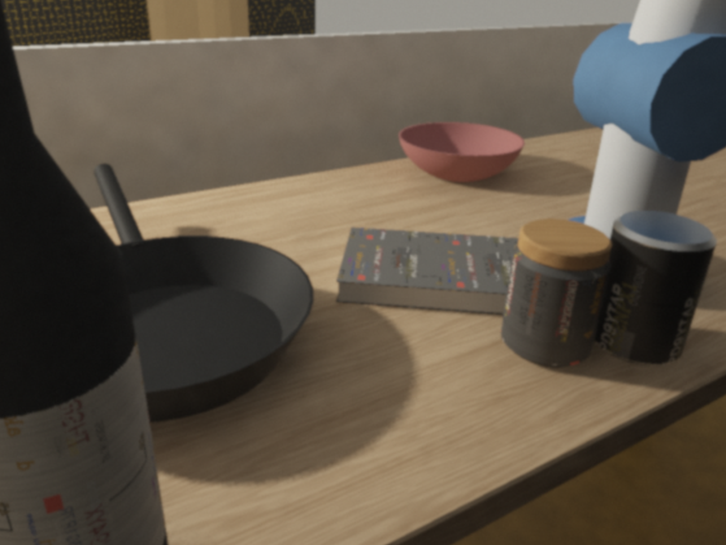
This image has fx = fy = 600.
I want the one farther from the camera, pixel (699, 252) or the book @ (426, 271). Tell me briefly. It's the book @ (426, 271).
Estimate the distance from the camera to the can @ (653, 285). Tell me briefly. Close to 46.1 centimeters.
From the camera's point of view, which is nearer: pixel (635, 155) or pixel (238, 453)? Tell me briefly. Pixel (238, 453) is nearer the lens.
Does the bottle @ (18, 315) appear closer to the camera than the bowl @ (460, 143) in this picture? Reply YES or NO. YES.
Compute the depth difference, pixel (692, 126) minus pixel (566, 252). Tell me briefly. Approximately 7.6 centimeters.
